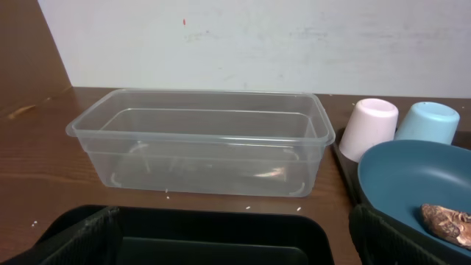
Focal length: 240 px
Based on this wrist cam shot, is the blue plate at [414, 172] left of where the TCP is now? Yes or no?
no
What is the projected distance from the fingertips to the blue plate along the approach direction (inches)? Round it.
Estimated 8 inches.
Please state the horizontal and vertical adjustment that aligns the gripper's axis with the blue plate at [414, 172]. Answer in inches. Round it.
It's 10 inches right and 5 inches down.
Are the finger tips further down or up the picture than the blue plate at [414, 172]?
In the picture, the finger tips appear further down.
